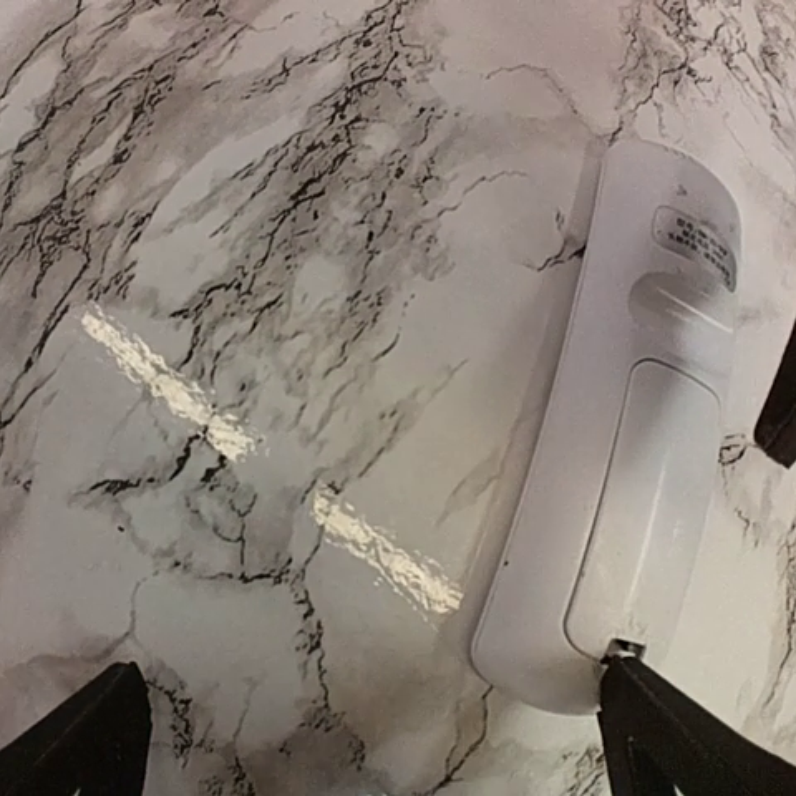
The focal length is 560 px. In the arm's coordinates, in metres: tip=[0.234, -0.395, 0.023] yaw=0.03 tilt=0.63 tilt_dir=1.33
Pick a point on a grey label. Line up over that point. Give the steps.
Grey label: at (680, 232)
Spot straight below the gripper: (361, 678)
Error right in the picture ~ 0.073 m
Error up in the picture ~ 0.094 m
Picture right, in the arm's axes = (cos(yaw), sin(yaw)) = (cos(0.03), sin(0.03)) = (1.000, 0.030)
Picture up, in the arm's axes = (-sin(yaw), cos(yaw)) = (-0.030, 1.000)
Move = error right * picture right + error up * picture up = 0.073 * (1.000, 0.030) + 0.094 * (-0.030, 1.000) = (0.070, 0.096) m
Target = tip + move = (0.234, -0.395) + (0.070, 0.096) = (0.304, -0.299) m
Distance to move = sqrt(0.070**2 + 0.096**2) = 0.119 m
Already lined up (within 0.02 m)? 0.119 >= 0.02, so no
